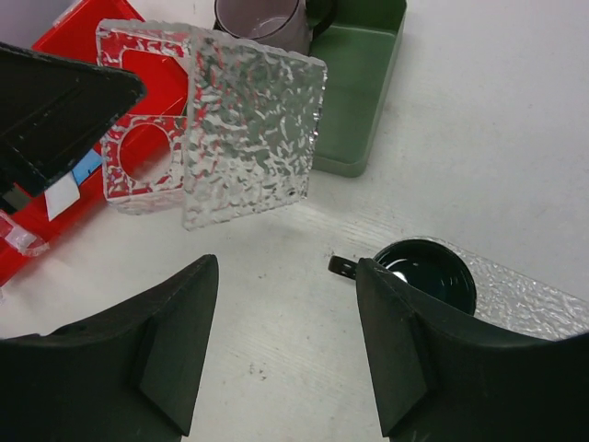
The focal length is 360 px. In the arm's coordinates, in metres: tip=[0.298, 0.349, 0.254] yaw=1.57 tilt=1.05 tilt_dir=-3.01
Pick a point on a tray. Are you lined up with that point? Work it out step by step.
Tray: pixel (538, 298)
Going straight down, the gripper lands at: (333, 274)
Error right in the image: about 0.190 m
Error up in the image: about -0.022 m
Image right, in the arm's axes = (cos(yaw), sin(yaw)) = (cos(1.57), sin(1.57)) = (0.001, 1.000)
Image up, in the arm's axes = (-sin(yaw), cos(yaw)) = (-1.000, 0.001)
Move = error right * image right + error up * image up = 0.190 * (0.001, 1.000) + (-0.022) * (-1.000, 0.001) = (0.022, 0.190) m
New position = tip + move = (0.298, 0.349) + (0.022, 0.190) = (0.320, 0.539) m
Distance to move = sqrt(0.022^2 + 0.190^2) = 0.191 m
Lined up (within 0.02 m)? 0.191 >= 0.02, so no
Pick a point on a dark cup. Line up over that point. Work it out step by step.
Dark cup: pixel (425, 269)
Going straight down, the gripper lands at: (333, 274)
Error right in the image: about 0.083 m
Error up in the image: about 0.006 m
Image right, in the arm's axes = (cos(yaw), sin(yaw)) = (cos(1.57), sin(1.57)) = (0.001, 1.000)
Image up, in the arm's axes = (-sin(yaw), cos(yaw)) = (-1.000, 0.001)
Move = error right * image right + error up * image up = 0.083 * (0.001, 1.000) + 0.006 * (-1.000, 0.001) = (-0.006, 0.083) m
New position = tip + move = (0.298, 0.349) + (-0.006, 0.083) = (0.292, 0.432) m
Distance to move = sqrt((-0.006)^2 + 0.083^2) = 0.083 m
Lined up already (within 0.02 m)? 0.083 >= 0.02, so no
